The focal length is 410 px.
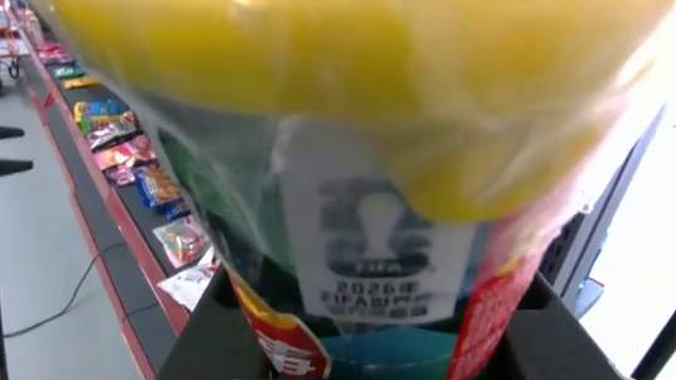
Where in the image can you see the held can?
[369, 225]

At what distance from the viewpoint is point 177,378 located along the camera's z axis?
7.2 centimetres

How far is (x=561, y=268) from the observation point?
51.5 cm

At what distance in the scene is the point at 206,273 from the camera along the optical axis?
678mm

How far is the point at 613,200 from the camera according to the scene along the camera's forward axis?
0.486 metres
